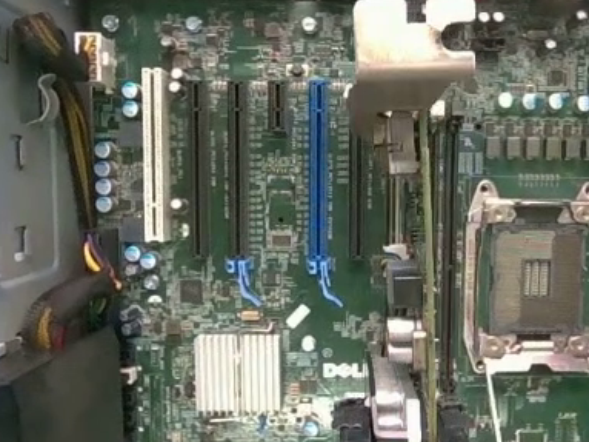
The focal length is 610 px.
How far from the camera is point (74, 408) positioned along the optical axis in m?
0.258

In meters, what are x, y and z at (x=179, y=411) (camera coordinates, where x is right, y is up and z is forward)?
(-0.061, -0.102, 0.327)

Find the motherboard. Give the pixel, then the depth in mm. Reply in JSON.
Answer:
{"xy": [259, 251], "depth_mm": 320}

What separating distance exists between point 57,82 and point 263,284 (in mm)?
136

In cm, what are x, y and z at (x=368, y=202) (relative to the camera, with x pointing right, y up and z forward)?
(3.9, 0.9, 31.2)

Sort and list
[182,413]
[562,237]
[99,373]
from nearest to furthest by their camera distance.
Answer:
[99,373] < [562,237] < [182,413]

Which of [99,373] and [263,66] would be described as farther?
[263,66]

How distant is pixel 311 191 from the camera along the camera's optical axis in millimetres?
305

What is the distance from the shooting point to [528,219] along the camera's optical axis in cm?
30.6

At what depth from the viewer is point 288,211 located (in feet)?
1.040

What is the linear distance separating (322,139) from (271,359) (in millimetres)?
115

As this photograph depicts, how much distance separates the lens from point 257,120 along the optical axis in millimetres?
316

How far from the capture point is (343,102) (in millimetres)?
312

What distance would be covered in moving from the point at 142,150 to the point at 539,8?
0.215m

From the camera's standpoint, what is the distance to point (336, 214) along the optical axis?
0.315m

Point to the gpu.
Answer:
(403, 56)

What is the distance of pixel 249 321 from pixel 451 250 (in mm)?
112

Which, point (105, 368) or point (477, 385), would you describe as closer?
point (105, 368)

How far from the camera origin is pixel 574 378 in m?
0.311
